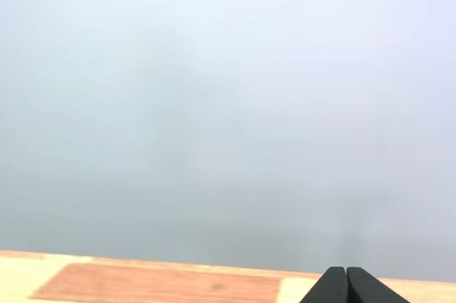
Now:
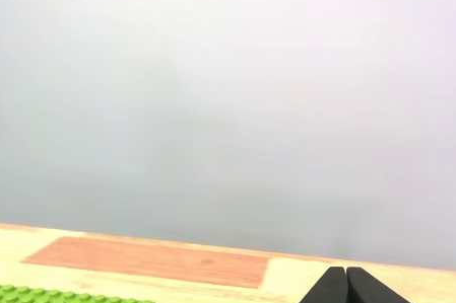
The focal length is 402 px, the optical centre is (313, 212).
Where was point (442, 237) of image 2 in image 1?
[454, 225]
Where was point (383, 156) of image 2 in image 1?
[391, 145]
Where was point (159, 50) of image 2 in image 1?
[154, 44]
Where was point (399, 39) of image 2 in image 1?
[406, 22]
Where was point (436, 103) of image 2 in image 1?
[446, 89]
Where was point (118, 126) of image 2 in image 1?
[117, 125]
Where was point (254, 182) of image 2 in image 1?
[260, 177]
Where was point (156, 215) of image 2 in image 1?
[163, 213]
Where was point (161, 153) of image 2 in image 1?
[164, 151]
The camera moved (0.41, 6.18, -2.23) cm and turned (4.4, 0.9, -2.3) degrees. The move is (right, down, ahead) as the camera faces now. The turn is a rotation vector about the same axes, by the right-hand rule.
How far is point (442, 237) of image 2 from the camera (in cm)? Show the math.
Match in image 1: (454, 225)
Lens distortion: small
Corrected for the turn = (454, 225) rotated by (-4.4, -0.9, 2.3) degrees = (447, 261)
Parallax in y = 261 - 237 = 24 px
Pixels from centre = 261 - 212 = 49 px
Depth = (focal length · move down - pixels from centre · move ahead) / parallax = (402 · 6.18 - 49 · (-2.23)) / 24 = (2484.36 - (-109.27)) / 24 = 2593.63 / 24 = 108.1 cm
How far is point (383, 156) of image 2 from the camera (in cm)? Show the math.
Match in image 1: (391, 145)
Lens distortion: small
Corrected for the turn = (391, 145) rotated by (-4.4, -0.9, 2.3) degrees = (386, 180)
Parallax in y = 180 - 156 = 24 px
Pixels from centre = 180 - 212 = -32 px
Depth = (focal length · move down - pixels from centre · move ahead) / parallax = (402 · 6.18 - (-32) · (-2.23)) / 24 = (2484.36 - 71.36) / 24 = 2413 / 24 = 100.5 cm
